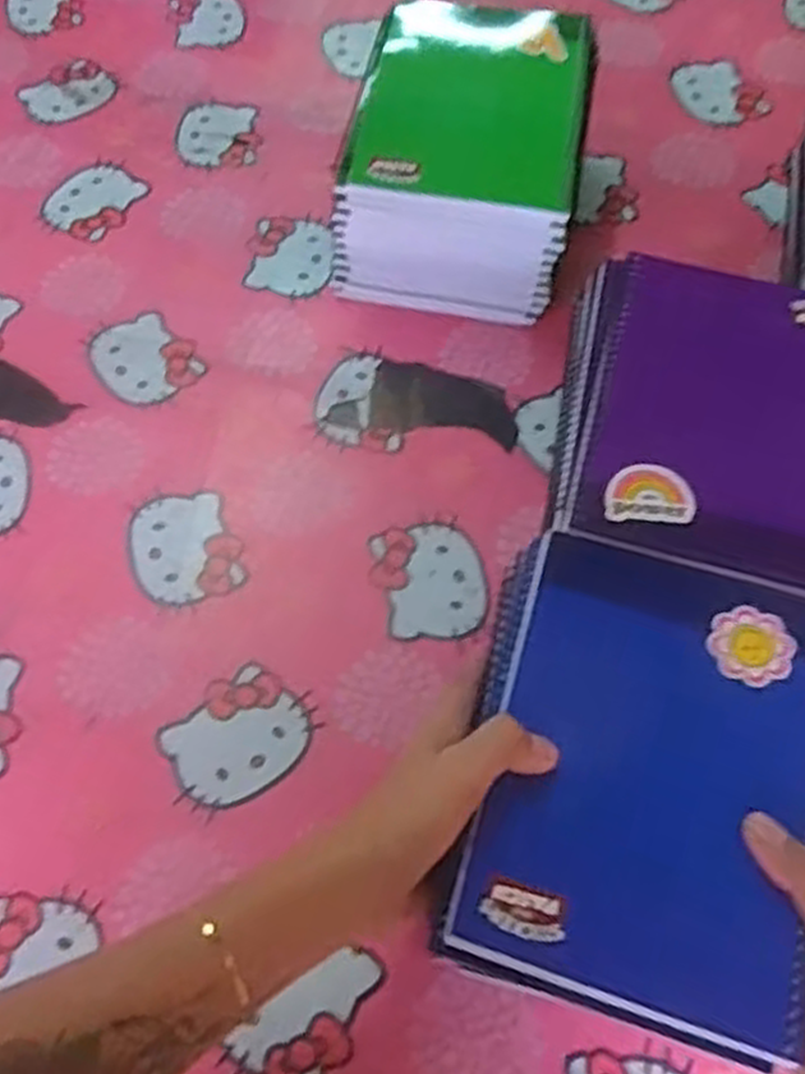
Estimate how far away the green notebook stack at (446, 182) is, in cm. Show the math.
Edges: (485, 7), (442, 314)
True span ≈ 23.1 cm
Span in the image = √((485 - 442)² + (314 - 7)²) = 310 px
Focal length ≈ 920 px
Depth = focal length · true span / span in the image = 920 · 23.1 / 310 = 68.6 cm
